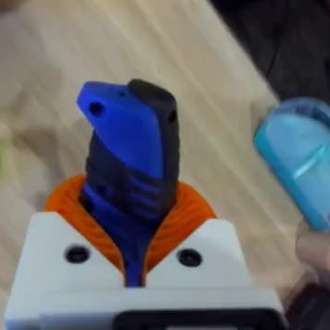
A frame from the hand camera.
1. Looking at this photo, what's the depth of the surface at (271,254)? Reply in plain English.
Looks like 22.8 inches.
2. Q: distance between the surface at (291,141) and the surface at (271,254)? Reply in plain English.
Somewhere around 7.8 inches.
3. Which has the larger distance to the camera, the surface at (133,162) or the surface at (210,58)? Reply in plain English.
I think the surface at (210,58).
